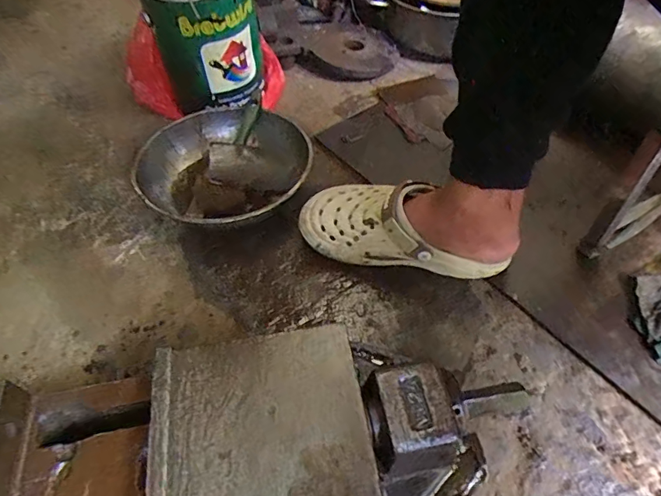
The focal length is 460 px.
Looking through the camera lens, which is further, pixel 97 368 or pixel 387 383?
pixel 97 368

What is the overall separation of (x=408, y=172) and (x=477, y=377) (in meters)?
0.35

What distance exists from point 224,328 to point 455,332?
279 mm

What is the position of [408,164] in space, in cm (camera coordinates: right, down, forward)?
(12.7, -13.5, 74.3)

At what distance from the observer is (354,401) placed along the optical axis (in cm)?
37.6

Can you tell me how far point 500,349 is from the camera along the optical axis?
52.4cm

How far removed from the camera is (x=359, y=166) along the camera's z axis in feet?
2.43

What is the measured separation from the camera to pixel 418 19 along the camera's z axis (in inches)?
34.98

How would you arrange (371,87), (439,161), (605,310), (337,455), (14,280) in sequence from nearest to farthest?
(337,455)
(605,310)
(14,280)
(439,161)
(371,87)

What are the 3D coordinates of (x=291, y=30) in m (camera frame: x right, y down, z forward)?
(-0.079, -0.437, 0.917)

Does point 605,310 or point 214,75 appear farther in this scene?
point 214,75

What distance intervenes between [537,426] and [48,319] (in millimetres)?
596

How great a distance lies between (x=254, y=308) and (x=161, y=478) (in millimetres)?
252

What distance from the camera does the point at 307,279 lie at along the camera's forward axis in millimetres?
598

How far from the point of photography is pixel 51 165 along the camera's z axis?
837 mm

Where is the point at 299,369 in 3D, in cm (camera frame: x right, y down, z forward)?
(-2.7, 10.5, 39.6)

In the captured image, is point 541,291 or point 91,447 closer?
point 91,447

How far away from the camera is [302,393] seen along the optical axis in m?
0.38

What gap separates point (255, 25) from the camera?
0.78 meters

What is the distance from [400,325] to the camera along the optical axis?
0.55m

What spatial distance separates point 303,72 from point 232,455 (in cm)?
73.9

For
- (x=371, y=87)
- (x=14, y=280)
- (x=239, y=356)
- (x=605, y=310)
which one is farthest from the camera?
(x=371, y=87)

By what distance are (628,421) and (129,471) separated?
1.597 ft
